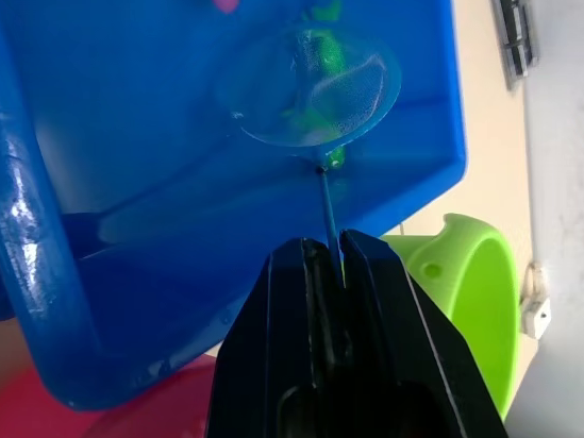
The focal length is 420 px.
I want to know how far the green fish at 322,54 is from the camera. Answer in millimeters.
185 millimeters
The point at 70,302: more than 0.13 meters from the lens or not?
No
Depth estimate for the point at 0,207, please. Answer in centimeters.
7.3 centimeters
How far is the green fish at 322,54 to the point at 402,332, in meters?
0.153 meters
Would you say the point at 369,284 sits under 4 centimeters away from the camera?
No
